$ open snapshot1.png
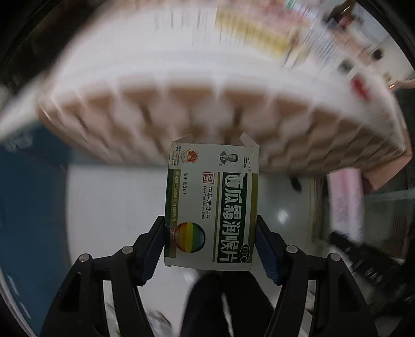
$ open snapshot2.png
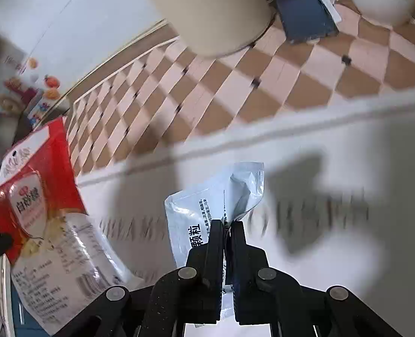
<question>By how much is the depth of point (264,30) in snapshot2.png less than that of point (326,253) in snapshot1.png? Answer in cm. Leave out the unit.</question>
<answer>45.4</answer>
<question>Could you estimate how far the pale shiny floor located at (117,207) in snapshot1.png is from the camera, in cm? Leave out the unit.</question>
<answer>84.6</answer>
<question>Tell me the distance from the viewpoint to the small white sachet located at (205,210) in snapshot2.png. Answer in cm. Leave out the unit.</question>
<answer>13.4</answer>
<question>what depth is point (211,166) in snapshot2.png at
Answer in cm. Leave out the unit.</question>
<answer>26.0</answer>
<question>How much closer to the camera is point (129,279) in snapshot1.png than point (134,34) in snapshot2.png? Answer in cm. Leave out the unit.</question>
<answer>39.1</answer>
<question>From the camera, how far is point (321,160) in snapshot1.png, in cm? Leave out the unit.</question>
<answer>32.0</answer>
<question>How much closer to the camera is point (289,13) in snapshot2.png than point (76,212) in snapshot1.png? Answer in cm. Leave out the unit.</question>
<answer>53.7</answer>
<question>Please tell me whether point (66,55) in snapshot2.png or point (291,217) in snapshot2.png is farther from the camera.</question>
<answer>point (66,55) in snapshot2.png</answer>
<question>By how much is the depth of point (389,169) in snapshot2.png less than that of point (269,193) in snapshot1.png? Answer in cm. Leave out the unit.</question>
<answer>74.9</answer>
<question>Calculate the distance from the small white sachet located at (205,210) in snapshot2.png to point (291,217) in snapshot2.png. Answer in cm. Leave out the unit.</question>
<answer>9.8</answer>
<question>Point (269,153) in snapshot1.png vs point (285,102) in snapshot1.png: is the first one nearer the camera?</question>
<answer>Nope</answer>
